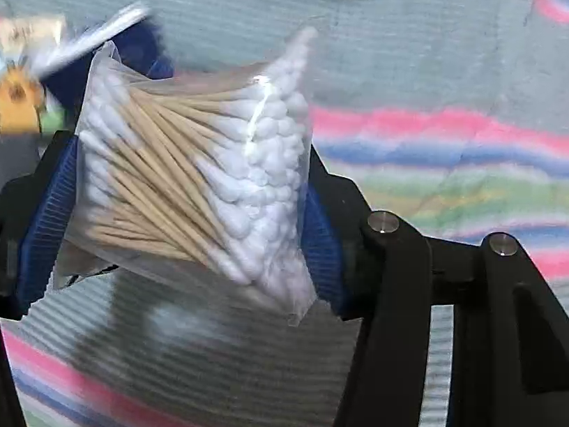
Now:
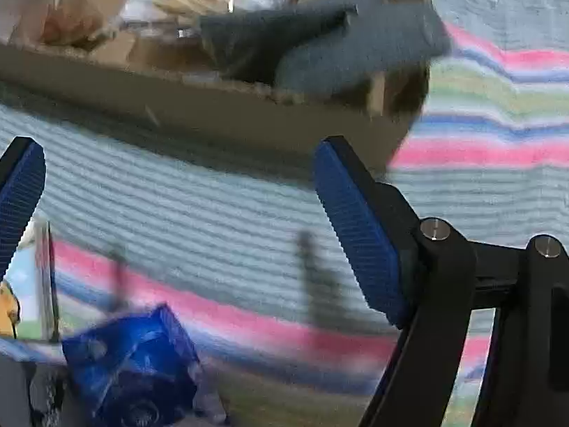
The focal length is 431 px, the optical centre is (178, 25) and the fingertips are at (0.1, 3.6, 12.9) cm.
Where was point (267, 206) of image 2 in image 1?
[262, 2]
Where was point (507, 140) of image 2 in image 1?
out of view
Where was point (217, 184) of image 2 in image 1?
out of view
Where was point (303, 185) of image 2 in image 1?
out of view
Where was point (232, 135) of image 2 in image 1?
out of view
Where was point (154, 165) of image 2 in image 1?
out of view
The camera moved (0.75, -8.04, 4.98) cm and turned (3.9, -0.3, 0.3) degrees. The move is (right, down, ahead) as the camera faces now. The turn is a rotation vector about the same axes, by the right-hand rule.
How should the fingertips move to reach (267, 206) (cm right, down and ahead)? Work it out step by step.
Same point in image 1: (262, 2)
Lens distortion: too large to triangulate
Estimated depth: about 18.0 cm
Right of the camera: about 4.0 cm
Down from the camera: about 8.2 cm
From the fingertips = (right, down, depth) - fingertips = (4.0, 8.2, 18.0) - (0.1, 3.6, 12.9) = (3.9, 4.6, 5.1) cm
Between the fingers? no
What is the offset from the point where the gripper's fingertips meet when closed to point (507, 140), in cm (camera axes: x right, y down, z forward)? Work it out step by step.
Same point in image 1: out of view, so can't triangulate
Estimated depth: about 16.3 cm
Right of the camera: about 16.5 cm
Down from the camera: about 5.7 cm
From the fingertips = (right, down, depth) - fingertips = (16.5, 5.7, 16.3) - (0.1, 3.6, 12.9) = (16.4, 2.1, 3.4) cm
Between the fingers? no
